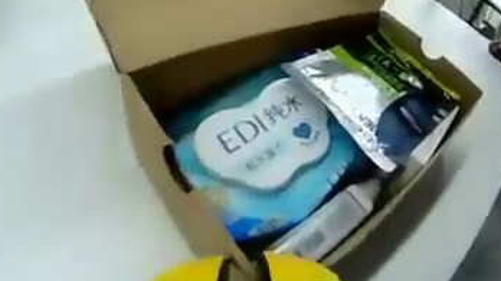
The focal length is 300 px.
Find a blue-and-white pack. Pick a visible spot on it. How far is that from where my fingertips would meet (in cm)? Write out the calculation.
Where the fingertips would meet: at (240, 238), depth ≈ 12.4 cm
Blue-and-white pack: at (265, 149), depth ≈ 21.9 cm
Forward = object depth - fingertip depth = 21.9 - 12.4 = 9.5 cm
Right of the fingertips ≈ 1.7 cm
Down from the fingertips ≈ -3.0 cm
Straight-line distance = sqrt(forward^2 + right^2 + down^2) = sqrt(9.5^2 + 1.7^2 + (-3.0)^2) = 10.1 cm
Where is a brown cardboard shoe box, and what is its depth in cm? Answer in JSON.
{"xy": [197, 9], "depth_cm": 23.4}
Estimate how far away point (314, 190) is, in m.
0.21
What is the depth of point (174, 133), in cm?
22.2
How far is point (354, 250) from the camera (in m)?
0.21
